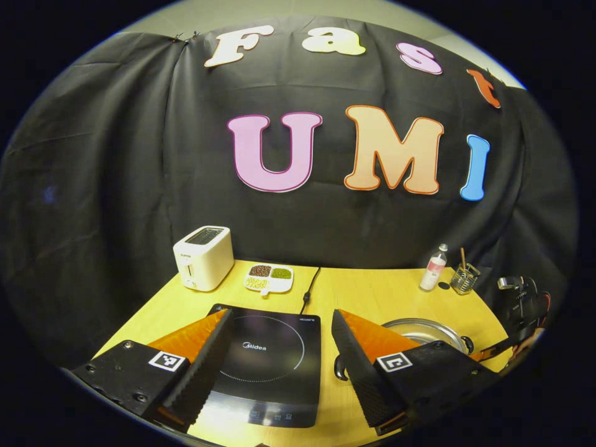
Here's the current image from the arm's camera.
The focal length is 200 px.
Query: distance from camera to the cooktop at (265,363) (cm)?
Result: Along the camera's viewing axis, the cooktop at (265,363) is 28.0 centimeters out.
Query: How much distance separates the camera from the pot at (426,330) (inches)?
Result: The pot at (426,330) lies at roughly 12.6 inches from the camera.
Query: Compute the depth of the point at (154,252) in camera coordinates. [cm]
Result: The distance between the lens and the point at (154,252) is 67.5 centimeters.
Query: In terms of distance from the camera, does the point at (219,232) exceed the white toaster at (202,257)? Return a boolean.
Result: True
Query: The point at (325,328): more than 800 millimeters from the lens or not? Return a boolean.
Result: False
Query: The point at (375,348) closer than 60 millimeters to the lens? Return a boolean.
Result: False
